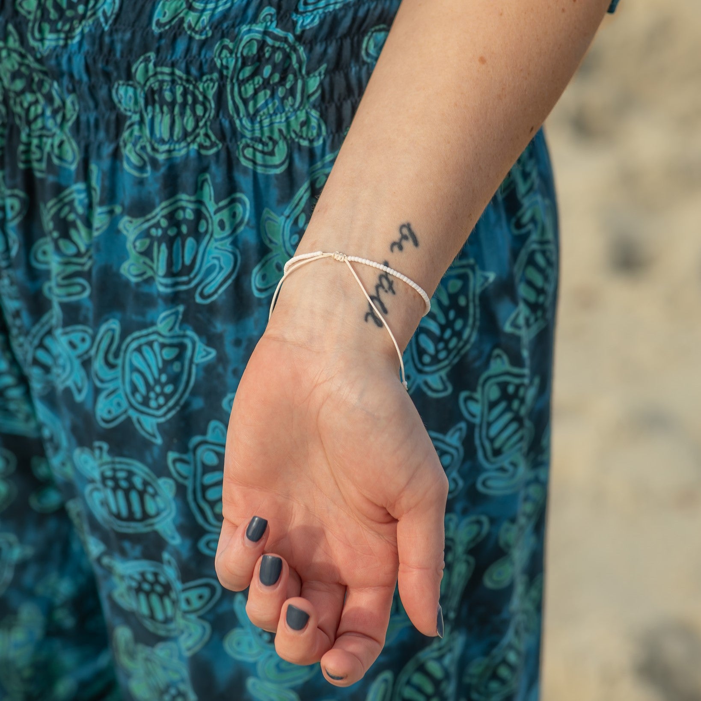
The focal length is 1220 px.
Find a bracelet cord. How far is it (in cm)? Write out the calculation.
Location: (348, 259)
Endpoints: (293, 256), (425, 315)
Size in the image = √((425 − 293)² + (315 − 256)²) = 145 px
Actual size ≈ 5.5 cm
Depth = focal length × actual size ÷ size in the image = 1220 × 5.5 ÷ 145 = 46.3 cm
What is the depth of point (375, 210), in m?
0.466
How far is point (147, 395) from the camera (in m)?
0.531
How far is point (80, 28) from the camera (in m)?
0.516
